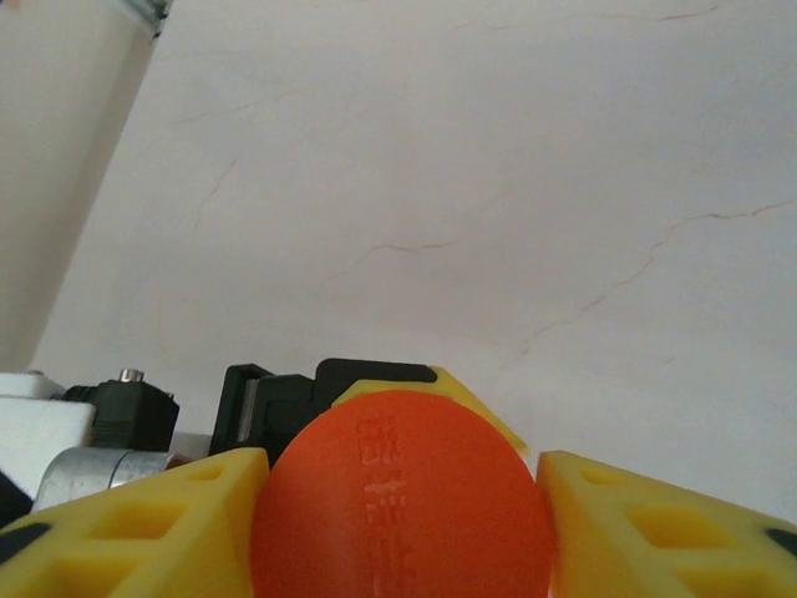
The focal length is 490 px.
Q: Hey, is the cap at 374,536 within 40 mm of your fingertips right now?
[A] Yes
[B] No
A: A
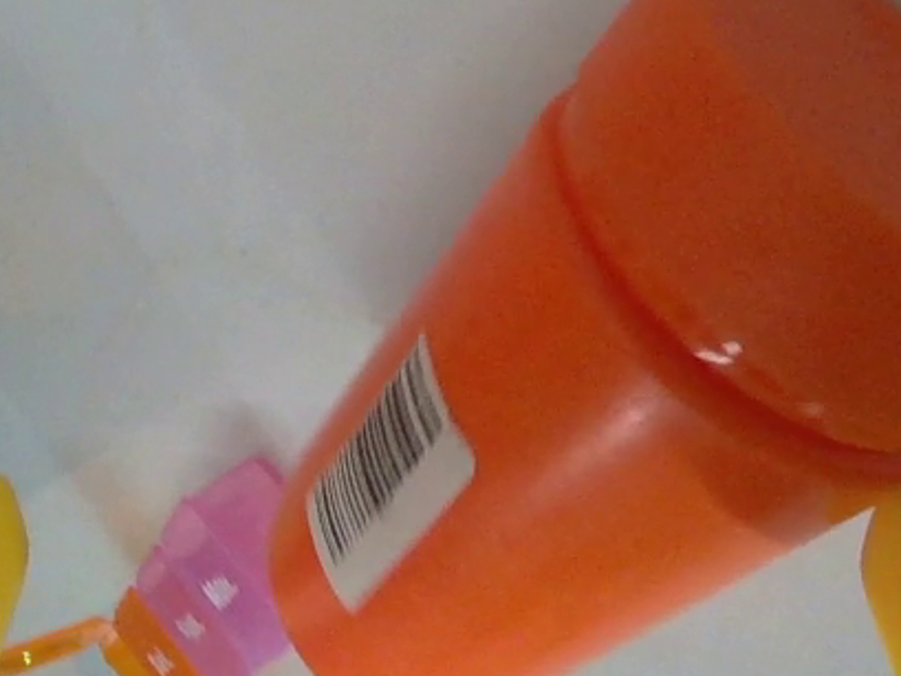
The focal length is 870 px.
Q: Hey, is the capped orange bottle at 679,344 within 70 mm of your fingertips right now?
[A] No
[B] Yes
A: B
